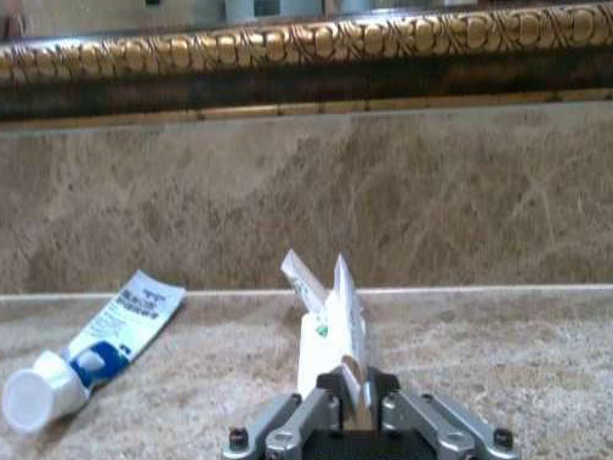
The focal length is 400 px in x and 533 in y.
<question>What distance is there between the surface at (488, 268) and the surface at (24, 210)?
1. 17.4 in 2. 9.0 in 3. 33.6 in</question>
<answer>1.</answer>
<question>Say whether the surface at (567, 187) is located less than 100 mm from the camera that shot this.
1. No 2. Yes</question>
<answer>1.</answer>
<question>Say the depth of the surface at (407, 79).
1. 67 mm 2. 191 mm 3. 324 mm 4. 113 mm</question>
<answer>3.</answer>
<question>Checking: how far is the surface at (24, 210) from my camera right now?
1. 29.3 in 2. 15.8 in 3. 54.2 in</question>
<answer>2.</answer>
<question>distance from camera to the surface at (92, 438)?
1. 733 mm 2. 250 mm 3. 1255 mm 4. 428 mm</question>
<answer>2.</answer>
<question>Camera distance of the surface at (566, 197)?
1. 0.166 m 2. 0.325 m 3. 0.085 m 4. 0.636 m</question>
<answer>2.</answer>
